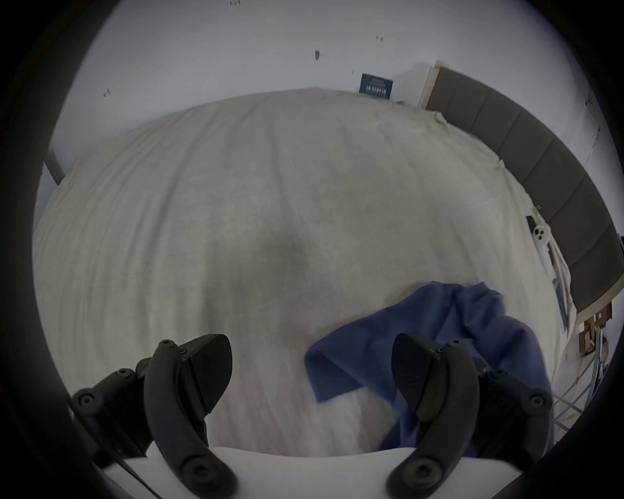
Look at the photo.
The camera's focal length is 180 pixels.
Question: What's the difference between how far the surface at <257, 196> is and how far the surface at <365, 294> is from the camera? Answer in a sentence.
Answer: Along the viewing axis, the surface at <257, 196> lies beyond the surface at <365, 294> by 4.5 cm.

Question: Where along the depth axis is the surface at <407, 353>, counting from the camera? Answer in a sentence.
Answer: From the look of it, the surface at <407, 353> is 8.1 cm from the camera.

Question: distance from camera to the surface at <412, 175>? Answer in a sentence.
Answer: The distance between the lens and the surface at <412, 175> is 25.2 cm.

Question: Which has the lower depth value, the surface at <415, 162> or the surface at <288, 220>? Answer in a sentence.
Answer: Of the surface at <415, 162> and the surface at <288, 220>, the camera is closer to the surface at <288, 220>.

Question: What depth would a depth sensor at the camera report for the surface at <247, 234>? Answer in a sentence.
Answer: From the look of it, the surface at <247, 234> is 16.7 cm from the camera.

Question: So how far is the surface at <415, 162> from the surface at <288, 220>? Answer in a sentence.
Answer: In the real scene, the surface at <415, 162> and the surface at <288, 220> are separated by 26.7 cm, point to point.

